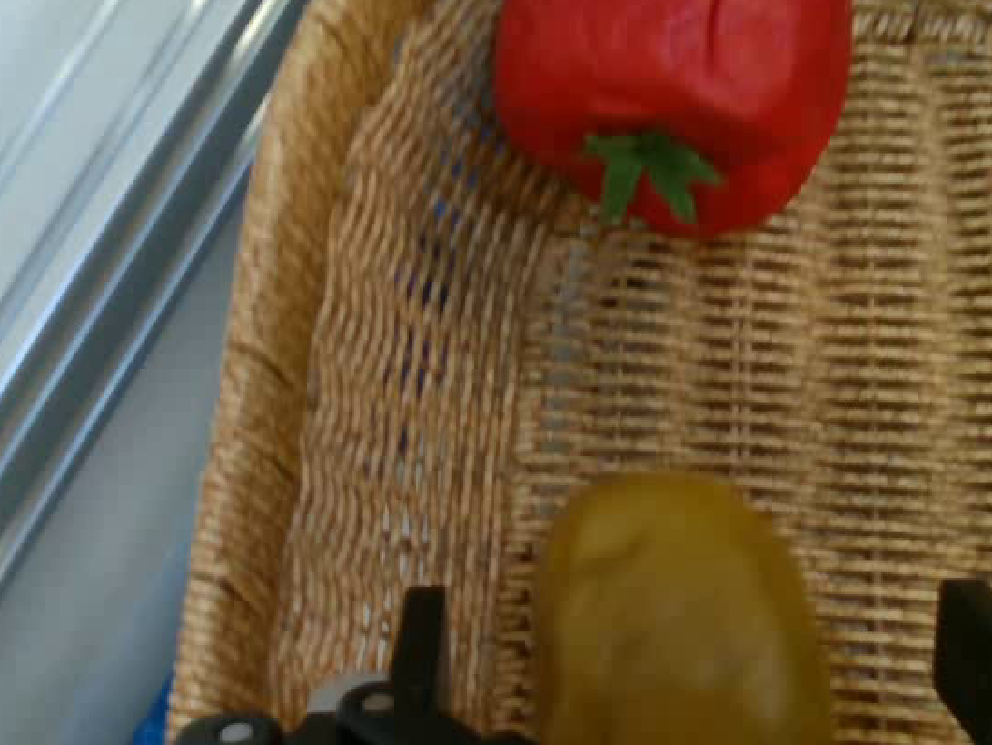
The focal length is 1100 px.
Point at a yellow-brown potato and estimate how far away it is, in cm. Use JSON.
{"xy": [684, 629], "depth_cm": 18.2}
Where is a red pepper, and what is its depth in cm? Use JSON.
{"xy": [673, 91], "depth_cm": 21.0}
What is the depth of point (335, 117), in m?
0.23
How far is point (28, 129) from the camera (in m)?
0.34
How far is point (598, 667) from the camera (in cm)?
18.4
